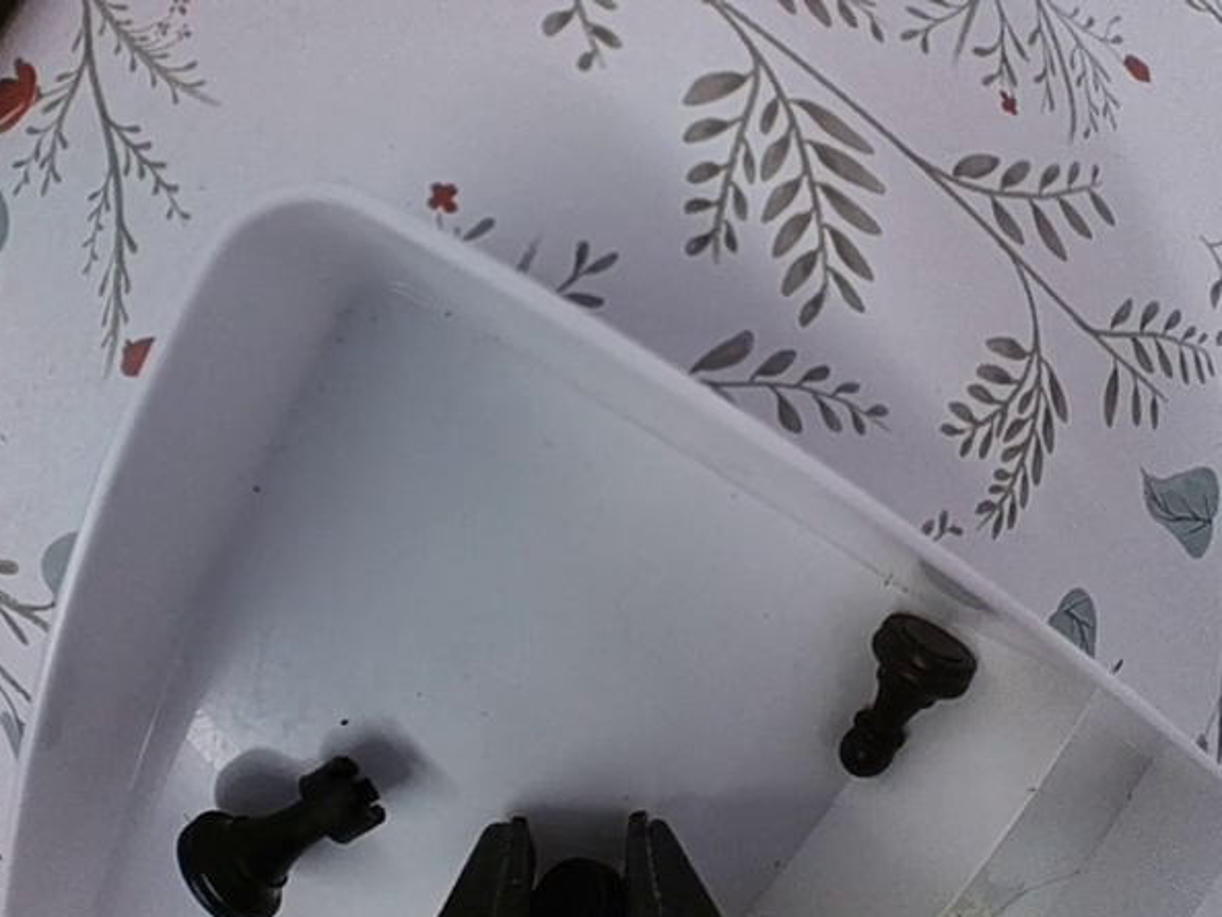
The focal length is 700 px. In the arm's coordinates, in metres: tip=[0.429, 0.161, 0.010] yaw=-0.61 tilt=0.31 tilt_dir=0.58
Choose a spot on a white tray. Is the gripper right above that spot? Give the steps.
White tray: at (409, 505)
Spot straight below the gripper: (574, 843)
Offset right in the image ≈ -0.020 m
Offset up in the image ≈ 0.051 m
Image right, in the arm's axes = (cos(yaw), sin(yaw)) = (cos(-0.61), sin(-0.61)) = (0.820, -0.573)
Image up, in the arm's axes = (-sin(yaw), cos(yaw)) = (0.573, 0.820)
Move = offset right × image right + offset up × image up = -0.020 × (0.820, -0.573) + 0.051 × (0.573, 0.820) = (0.013, 0.053) m
Goal = tip + move = (0.429, 0.161) + (0.013, 0.053) = (0.442, 0.214) m
Distance to move = √(0.013² + 0.053²) = 0.055 m
Lined up (within 0.02 m)? 0.055 ≥ 0.02, so no
